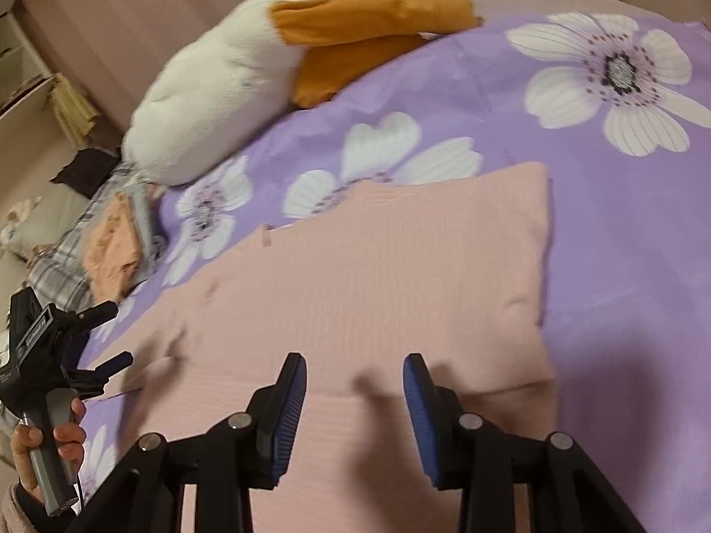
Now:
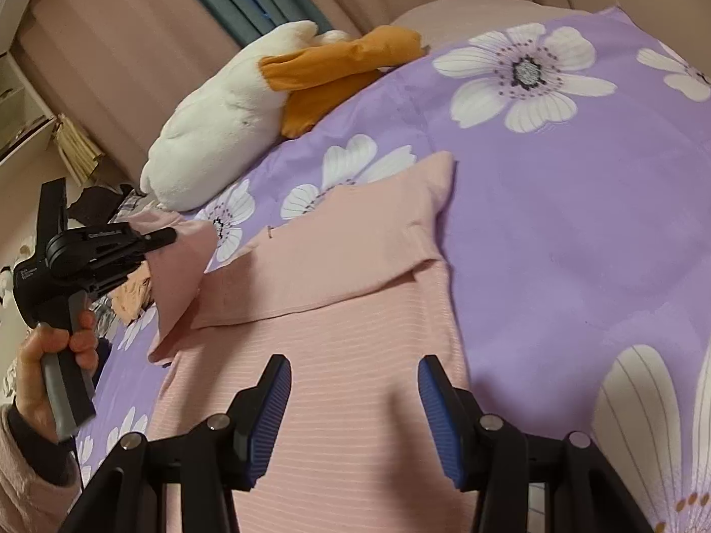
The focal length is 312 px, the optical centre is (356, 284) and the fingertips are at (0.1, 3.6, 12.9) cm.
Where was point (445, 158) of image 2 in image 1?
[540, 176]
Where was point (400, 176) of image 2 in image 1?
[467, 189]
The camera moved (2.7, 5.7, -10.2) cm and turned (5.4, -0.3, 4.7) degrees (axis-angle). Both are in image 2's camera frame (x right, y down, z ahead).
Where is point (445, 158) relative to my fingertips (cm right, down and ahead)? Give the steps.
In image 1: (540, 176)
Lens distortion: too large to triangulate
Depth ≈ 27.0 cm
Right of the camera ≈ 8.4 cm
Down from the camera ≈ -11.9 cm
From the fingertips = (right, down, depth) − fingertips = (8.4, -11.9, 27.0) − (0.1, 3.6, 12.9) = (8.3, -15.5, 14.1) cm
Would the fingertips close on that exact spot? no
